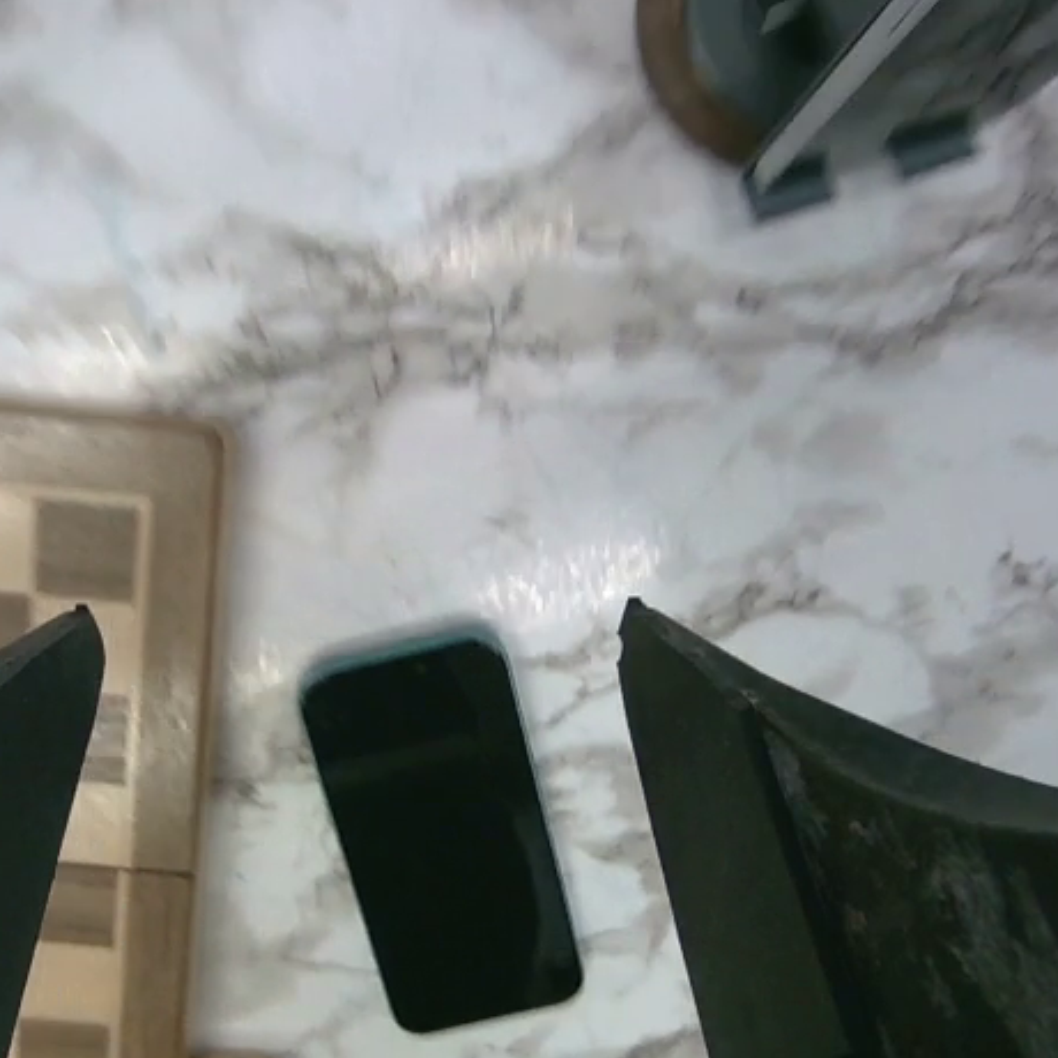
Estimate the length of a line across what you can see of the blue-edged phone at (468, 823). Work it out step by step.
True size ≈ 6.9 cm
Opposite edges: (345, 853), (540, 807)
Size in the image = √((540 − 345)² + (853 − 807)²) = 200 px
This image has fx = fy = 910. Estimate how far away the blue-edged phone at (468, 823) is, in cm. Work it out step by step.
Depth = focal length × true size ÷ size in the image = 910 × 6.9 ÷ 200 = 31.4 cm
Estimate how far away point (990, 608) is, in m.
0.30
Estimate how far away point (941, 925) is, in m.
0.06
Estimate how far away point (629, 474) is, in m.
0.29
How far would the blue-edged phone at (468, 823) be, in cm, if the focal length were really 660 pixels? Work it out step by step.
Depth = focal length × true size ÷ size in the image = 660 × 6.9 ÷ 200 = 22.8 cm
